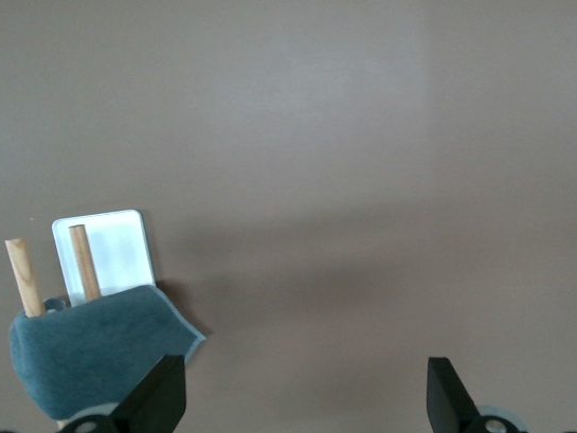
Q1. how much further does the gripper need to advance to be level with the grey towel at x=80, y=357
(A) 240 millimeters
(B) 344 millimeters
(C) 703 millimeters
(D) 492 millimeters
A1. (A)

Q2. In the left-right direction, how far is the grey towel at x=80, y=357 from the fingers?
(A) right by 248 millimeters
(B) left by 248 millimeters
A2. (B)

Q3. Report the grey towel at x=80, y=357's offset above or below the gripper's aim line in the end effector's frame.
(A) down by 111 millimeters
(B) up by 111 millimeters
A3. (A)

